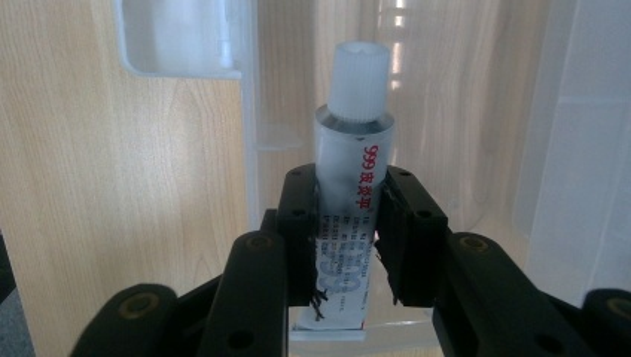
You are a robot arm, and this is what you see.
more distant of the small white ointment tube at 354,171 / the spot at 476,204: the spot at 476,204
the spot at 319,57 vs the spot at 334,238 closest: the spot at 334,238
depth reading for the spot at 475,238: 2.9 inches
